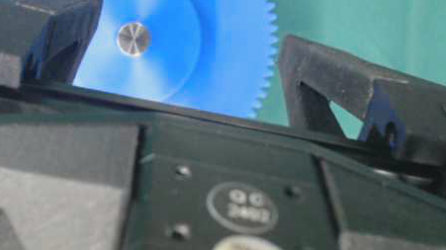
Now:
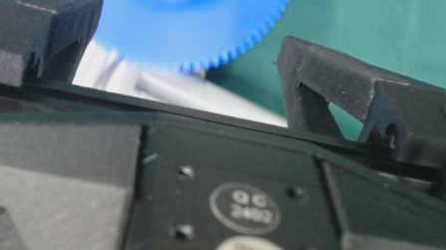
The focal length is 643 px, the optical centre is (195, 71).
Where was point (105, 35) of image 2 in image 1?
hidden
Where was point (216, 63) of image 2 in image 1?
hidden
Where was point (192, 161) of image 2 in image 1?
moved
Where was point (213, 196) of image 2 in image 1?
moved
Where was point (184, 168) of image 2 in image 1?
moved
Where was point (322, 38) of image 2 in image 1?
hidden
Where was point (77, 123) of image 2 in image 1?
on the gripper
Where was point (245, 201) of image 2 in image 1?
moved
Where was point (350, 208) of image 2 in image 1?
on the gripper
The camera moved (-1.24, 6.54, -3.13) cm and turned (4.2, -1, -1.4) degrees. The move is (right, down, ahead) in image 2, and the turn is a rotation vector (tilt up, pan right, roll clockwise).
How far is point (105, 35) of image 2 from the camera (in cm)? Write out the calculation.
Same point in image 1: hidden, so can't triangulate
Estimated depth ≈ 29.1 cm
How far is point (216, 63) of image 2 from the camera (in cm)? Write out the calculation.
Same point in image 1: hidden, so can't triangulate
Estimated depth ≈ 30.4 cm
